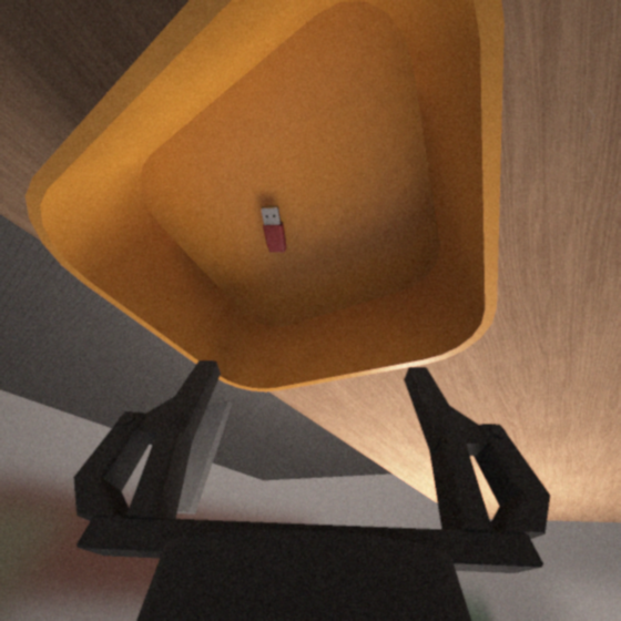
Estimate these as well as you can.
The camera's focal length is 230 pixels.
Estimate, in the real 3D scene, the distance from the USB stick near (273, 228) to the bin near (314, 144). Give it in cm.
5.8 centimeters or so.
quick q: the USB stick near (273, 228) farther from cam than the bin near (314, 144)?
Yes
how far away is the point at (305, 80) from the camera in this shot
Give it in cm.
Roughly 12.0 centimeters from the viewpoint.
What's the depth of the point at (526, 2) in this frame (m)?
The depth is 0.100 meters.
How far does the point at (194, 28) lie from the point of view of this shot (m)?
Its depth is about 0.063 meters.
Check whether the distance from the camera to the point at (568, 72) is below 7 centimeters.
No
